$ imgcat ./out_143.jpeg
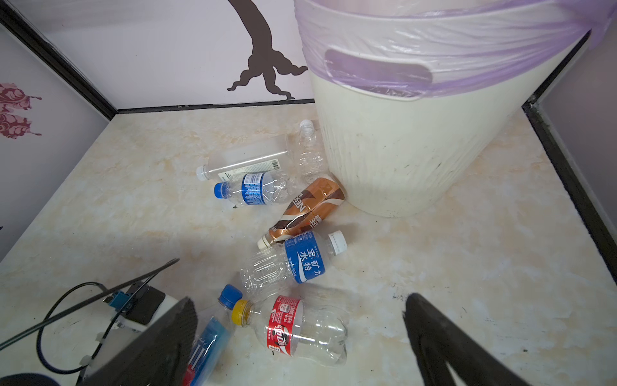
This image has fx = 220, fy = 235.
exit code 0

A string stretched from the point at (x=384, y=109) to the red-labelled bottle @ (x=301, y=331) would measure 25.3 cm.
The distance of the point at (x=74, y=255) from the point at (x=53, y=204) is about 20.4 cm.
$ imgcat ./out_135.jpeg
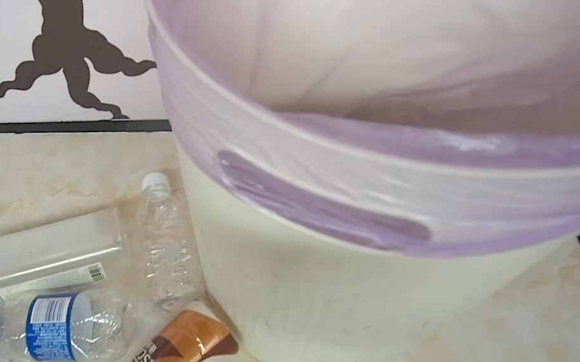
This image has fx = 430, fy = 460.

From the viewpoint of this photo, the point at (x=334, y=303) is 23.9 cm away.
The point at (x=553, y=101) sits 31.8 cm from the camera.
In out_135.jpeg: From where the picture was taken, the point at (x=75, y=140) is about 51.8 cm away.
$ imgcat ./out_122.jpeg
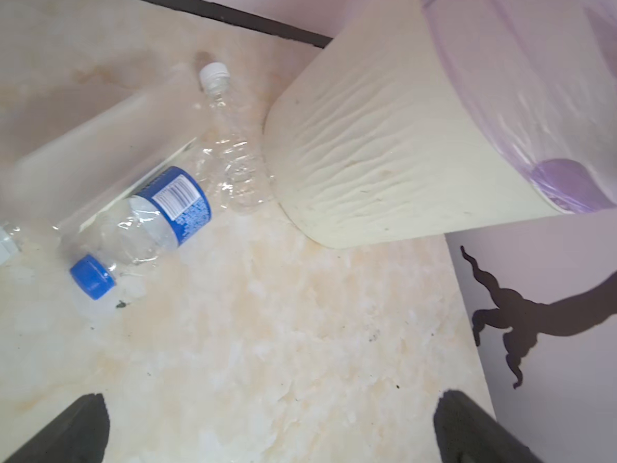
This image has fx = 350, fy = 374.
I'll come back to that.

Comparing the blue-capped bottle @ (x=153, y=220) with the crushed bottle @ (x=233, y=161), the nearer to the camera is the blue-capped bottle.
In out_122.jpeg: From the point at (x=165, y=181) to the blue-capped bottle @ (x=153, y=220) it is 3.4 cm.
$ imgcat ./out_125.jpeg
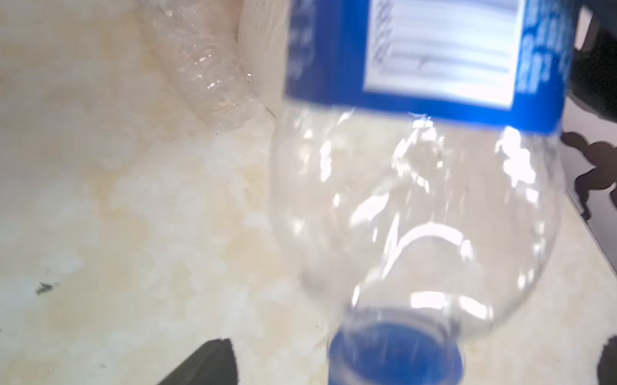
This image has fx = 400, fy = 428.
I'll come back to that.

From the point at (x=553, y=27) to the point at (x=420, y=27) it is 2.2 cm.
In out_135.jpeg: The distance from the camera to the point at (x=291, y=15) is 36.3 cm.
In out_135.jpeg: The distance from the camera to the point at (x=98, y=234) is 38.5 cm.
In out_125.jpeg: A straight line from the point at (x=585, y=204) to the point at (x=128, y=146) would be 64.1 cm long.
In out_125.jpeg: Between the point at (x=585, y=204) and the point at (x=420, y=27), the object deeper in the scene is the point at (x=585, y=204).
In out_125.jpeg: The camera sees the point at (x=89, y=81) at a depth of 37.4 cm.
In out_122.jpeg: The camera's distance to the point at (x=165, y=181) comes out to 27.7 cm.
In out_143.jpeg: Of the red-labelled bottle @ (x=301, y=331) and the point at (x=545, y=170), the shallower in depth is the red-labelled bottle @ (x=301, y=331).
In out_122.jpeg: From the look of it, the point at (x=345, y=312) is 46.1 cm from the camera.
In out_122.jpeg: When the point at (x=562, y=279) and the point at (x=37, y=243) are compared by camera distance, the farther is the point at (x=562, y=279).
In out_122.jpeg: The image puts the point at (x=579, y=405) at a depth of 63.9 cm.
